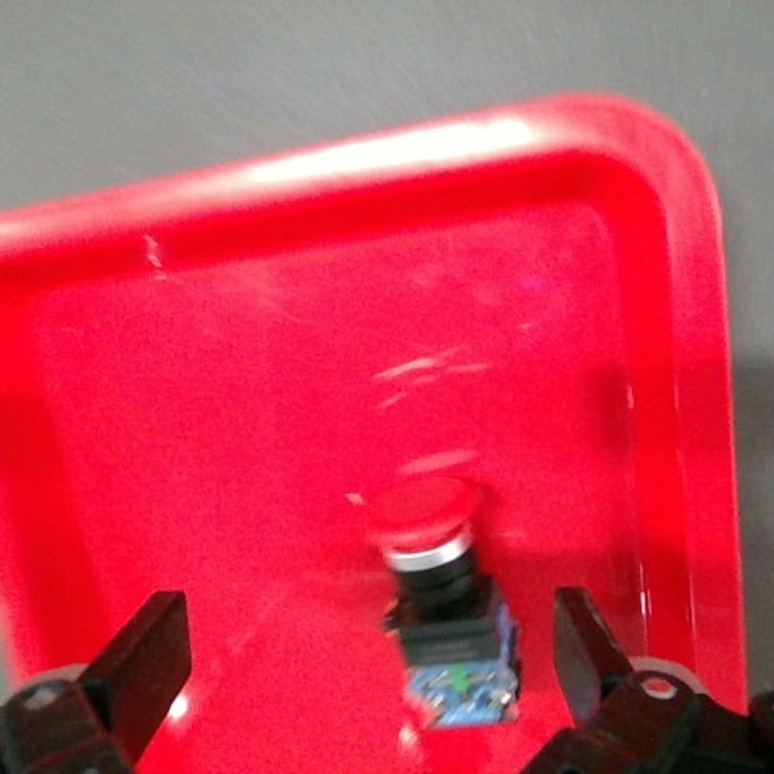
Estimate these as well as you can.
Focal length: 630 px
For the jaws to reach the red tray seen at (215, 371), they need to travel 0.062 m to the left, 0.065 m up and 0.070 m forward.
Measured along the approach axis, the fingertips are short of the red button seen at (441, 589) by 0.034 m.
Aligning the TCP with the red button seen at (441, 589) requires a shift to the right.
